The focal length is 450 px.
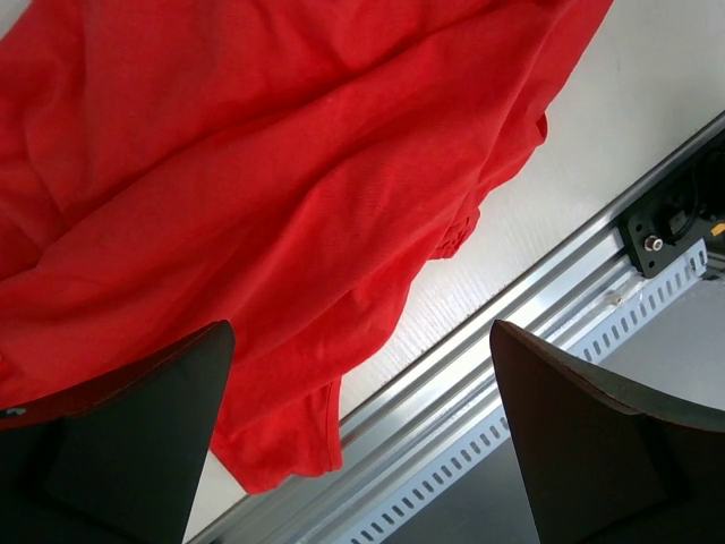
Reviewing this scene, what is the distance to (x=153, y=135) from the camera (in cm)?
21.8

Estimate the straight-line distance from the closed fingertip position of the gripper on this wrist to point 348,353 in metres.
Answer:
0.150

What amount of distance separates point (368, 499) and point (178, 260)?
0.258 meters

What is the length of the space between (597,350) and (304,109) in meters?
0.336

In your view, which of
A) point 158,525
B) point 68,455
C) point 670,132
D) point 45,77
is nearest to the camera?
point 68,455

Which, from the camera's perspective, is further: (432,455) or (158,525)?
(432,455)

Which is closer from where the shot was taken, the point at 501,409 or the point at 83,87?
the point at 83,87

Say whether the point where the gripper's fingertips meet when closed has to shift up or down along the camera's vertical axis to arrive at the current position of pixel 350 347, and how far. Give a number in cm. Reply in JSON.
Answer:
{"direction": "down", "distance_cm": 2.8}

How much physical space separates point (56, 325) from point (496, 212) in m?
0.284

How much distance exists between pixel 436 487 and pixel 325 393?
0.519ft

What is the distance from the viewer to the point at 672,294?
16.12 inches

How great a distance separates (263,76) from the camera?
0.220 meters

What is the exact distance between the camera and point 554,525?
0.333 ft

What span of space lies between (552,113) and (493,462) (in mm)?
302

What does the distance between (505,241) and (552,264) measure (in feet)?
0.169

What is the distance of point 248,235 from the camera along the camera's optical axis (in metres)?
0.248

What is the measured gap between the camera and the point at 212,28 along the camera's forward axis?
0.202 meters

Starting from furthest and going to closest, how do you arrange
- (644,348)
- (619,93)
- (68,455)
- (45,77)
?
(644,348)
(619,93)
(45,77)
(68,455)

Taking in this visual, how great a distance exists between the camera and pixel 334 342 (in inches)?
11.52

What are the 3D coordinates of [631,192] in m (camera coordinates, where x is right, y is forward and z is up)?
(0.214, 0.355, 0.070)

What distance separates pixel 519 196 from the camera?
0.326 m

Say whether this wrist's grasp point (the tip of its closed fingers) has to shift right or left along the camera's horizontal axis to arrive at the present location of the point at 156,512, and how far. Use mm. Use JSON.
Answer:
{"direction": "left", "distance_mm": 45}

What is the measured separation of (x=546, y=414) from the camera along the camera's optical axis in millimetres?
106

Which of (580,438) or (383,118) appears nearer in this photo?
(580,438)

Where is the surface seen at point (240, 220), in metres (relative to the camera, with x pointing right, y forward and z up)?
(-0.068, 0.244, 0.032)

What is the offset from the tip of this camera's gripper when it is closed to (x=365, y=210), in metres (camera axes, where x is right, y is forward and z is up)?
(0.002, 0.101, 0.056)

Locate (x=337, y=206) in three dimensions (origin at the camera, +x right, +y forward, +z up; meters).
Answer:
(-0.016, 0.249, 0.040)
